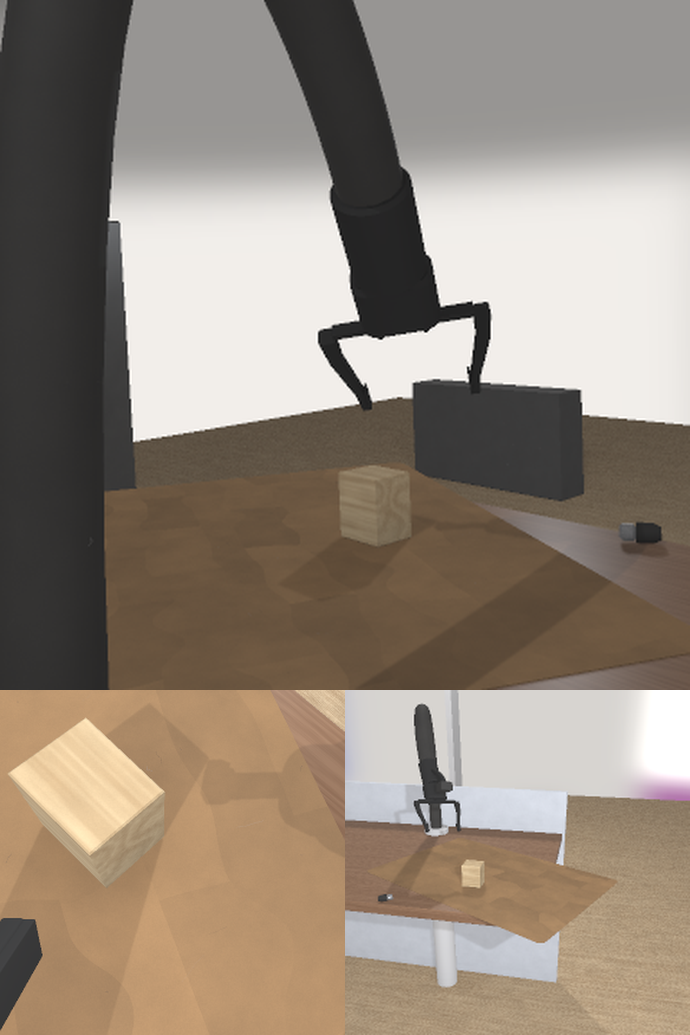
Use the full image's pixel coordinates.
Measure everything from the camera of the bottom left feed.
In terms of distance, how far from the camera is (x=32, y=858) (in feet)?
0.829

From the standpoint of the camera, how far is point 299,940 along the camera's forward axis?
0.242 metres

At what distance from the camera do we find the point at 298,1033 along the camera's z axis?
0.229 meters

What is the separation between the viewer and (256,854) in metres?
0.256

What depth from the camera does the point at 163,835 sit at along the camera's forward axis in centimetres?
25.5

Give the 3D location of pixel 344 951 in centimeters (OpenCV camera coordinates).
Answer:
(9.6, 5.0, 24.1)

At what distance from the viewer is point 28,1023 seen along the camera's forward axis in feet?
0.755

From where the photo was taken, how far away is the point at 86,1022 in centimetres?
23.0

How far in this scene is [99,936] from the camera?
0.793ft

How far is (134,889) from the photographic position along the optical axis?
24.9 cm

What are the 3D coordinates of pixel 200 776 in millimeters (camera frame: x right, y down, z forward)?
(17, -52, 269)
